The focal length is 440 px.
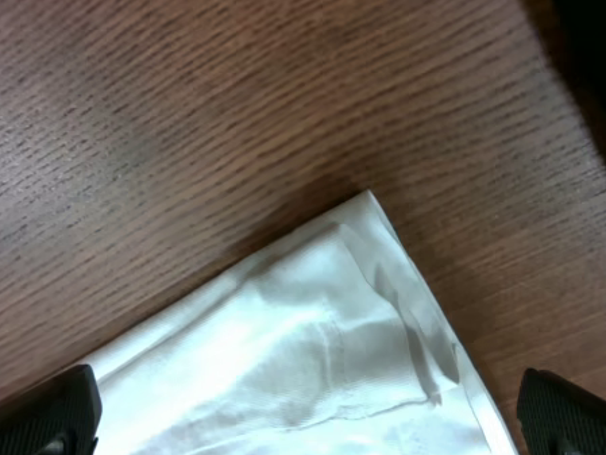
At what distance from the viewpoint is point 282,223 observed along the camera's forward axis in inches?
5.13

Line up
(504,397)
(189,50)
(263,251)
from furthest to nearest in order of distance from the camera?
(504,397), (263,251), (189,50)

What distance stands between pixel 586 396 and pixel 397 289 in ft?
0.18

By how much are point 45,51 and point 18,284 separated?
2.86 inches

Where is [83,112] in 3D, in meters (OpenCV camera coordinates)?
(-0.058, -0.030, 0.117)

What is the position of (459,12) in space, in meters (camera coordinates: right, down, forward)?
(0.039, -0.053, 0.106)

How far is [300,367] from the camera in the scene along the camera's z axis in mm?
137

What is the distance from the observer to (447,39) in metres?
0.11

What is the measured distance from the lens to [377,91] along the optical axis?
11.4cm

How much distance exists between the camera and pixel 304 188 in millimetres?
126

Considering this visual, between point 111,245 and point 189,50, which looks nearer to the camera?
point 189,50

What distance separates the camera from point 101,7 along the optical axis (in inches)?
4.17

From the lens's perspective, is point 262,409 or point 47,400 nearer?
point 47,400

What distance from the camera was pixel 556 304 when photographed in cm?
14.3

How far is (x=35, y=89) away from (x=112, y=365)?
0.09 metres

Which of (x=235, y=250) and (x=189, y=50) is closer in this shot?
(x=189, y=50)

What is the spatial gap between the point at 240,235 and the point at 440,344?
0.223 feet

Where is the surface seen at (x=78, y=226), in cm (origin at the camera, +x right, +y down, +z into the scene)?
(-6.6, 0.0, 13.1)

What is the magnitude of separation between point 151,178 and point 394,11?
78mm

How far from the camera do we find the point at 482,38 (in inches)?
4.26

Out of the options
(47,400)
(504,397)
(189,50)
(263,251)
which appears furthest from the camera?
(504,397)

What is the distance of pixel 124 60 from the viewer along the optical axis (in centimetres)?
11.1

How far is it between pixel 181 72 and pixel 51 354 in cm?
10.7
